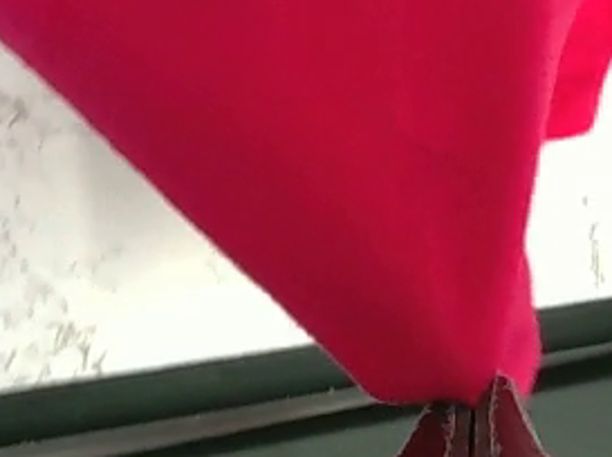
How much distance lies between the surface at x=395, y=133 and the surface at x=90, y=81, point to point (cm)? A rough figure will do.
7 centimeters.
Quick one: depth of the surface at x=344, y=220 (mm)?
209 millimeters.
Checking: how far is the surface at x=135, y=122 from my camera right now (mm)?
216 millimeters.
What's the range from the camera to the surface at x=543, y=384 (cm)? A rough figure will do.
29 centimeters.
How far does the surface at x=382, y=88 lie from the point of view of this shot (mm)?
217 millimeters.
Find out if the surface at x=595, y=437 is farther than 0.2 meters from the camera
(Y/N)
Y.
